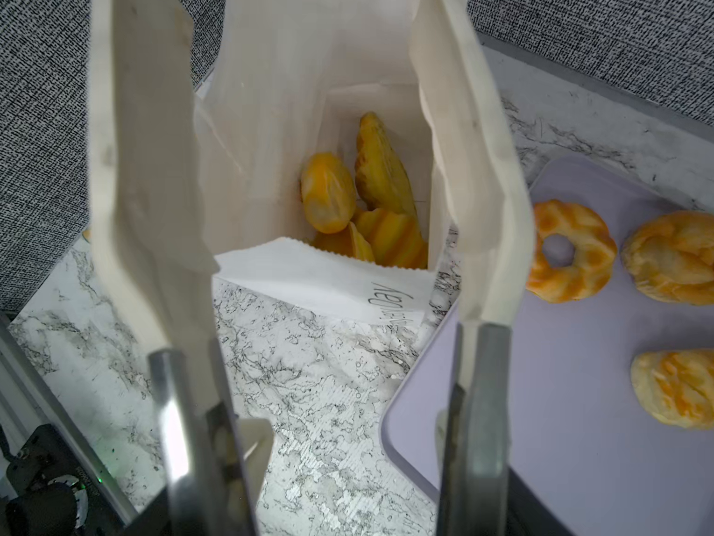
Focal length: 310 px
Prompt: camera to the purple board at (592, 421) distance pls
I need it in inches. Don't guess: give 'can't see it' if it isn't shown.
Response: About 12.4 inches.

